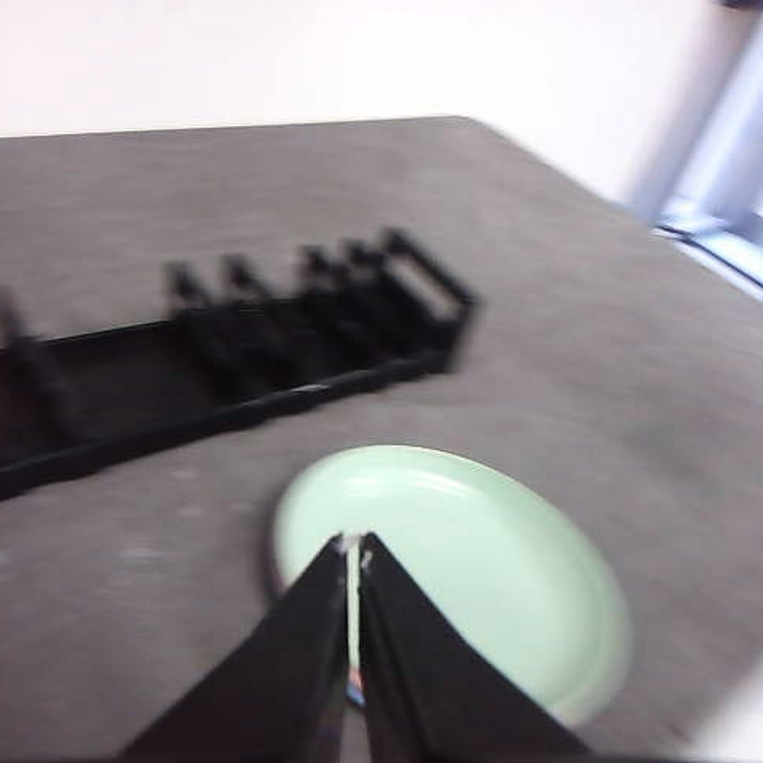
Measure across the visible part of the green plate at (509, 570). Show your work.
True span ≈ 24.3 cm
Edge pixels: (294, 481), (629, 645)
Span in the image = √((629 − 294)² + (645 − 481)²) = 373 px
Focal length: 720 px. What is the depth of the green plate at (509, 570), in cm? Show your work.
Depth = focal length × true span / span in the image = 720 × 24.3 / 373 = 46.9 cm
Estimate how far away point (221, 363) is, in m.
0.538
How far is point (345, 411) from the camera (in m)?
0.577
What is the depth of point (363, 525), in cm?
47.9
